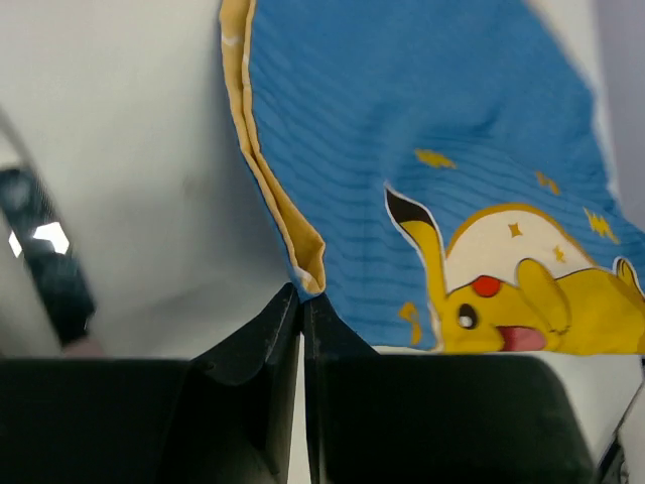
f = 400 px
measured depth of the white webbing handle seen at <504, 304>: white webbing handle not visible
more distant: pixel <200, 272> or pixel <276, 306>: pixel <200, 272>
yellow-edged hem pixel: <310, 270>
